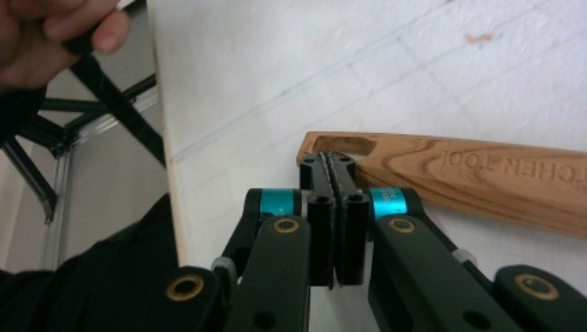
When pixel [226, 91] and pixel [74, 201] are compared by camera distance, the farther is pixel [74, 201].
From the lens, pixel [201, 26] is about 0.196 m away.
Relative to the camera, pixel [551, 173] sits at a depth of 0.081 m.
